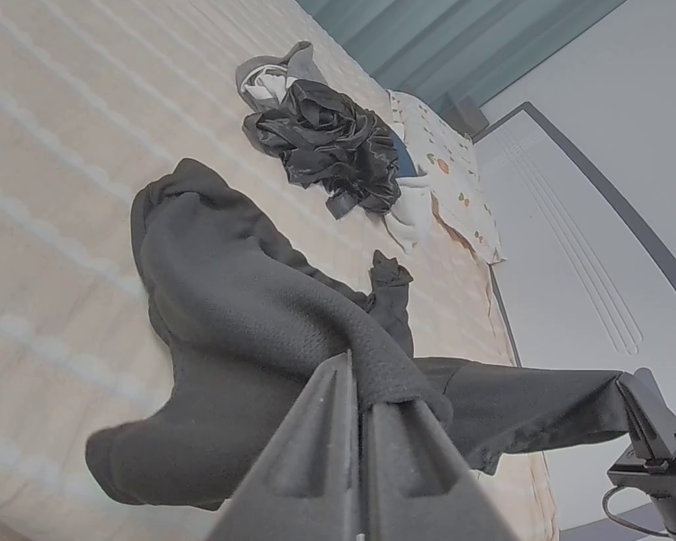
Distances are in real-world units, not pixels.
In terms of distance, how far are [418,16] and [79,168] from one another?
159.5 centimetres

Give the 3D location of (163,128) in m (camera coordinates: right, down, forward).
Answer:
(-0.207, -0.156, 0.353)

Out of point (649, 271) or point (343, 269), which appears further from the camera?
point (649, 271)

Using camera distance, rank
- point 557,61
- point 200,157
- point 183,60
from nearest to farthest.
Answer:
point 200,157
point 183,60
point 557,61

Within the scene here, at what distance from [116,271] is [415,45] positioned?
164.6 centimetres

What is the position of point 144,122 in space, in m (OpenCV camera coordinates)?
(-0.222, -0.154, 0.332)

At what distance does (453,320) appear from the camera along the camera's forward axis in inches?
27.01

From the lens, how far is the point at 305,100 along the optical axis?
0.473 metres

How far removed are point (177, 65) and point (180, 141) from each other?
0.149m

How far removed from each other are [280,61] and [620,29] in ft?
5.246

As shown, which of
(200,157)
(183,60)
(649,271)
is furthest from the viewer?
(649,271)

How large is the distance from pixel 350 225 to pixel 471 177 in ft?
2.358

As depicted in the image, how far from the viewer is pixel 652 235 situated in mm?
636

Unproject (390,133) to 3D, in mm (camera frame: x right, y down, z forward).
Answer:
(99, -254, 602)

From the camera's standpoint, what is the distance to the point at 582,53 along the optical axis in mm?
1124

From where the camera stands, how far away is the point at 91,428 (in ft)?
0.665

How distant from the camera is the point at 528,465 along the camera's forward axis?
60.9 cm

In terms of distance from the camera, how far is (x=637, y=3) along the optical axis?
3.058ft

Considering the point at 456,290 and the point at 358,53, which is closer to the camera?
the point at 456,290

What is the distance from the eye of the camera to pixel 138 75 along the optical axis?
1.135 feet

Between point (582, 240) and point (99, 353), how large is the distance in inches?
39.34

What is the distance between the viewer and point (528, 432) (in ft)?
0.714

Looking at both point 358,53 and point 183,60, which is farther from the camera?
point 358,53
